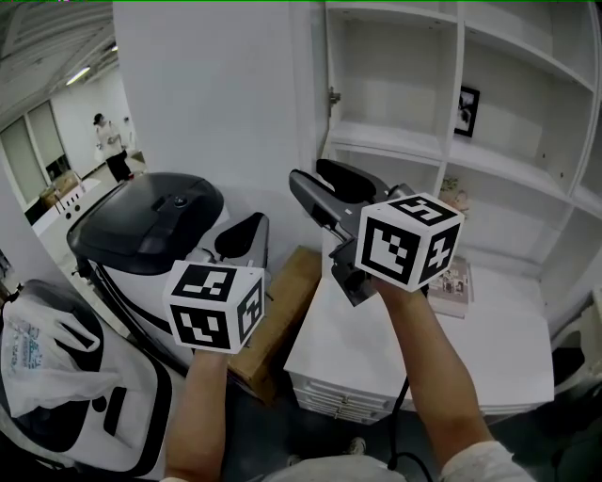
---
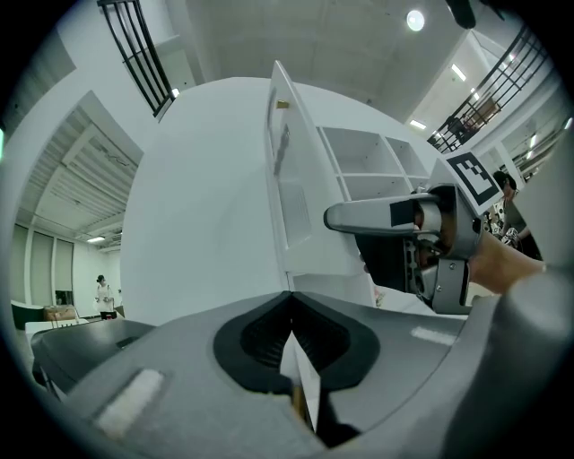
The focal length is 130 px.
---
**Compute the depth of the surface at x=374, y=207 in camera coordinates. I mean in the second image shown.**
I'd say 10.2 cm.

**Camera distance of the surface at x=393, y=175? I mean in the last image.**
Looks like 54.8 cm.

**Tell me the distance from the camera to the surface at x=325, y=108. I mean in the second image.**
Around 100.3 cm.

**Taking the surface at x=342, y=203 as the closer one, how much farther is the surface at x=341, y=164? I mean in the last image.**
Estimated 69.7 cm.

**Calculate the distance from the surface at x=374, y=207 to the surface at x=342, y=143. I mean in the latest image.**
My estimate is 80.3 cm.

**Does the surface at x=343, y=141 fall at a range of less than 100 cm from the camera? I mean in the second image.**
yes

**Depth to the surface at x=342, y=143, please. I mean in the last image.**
It's roughly 70.0 cm from the lens.

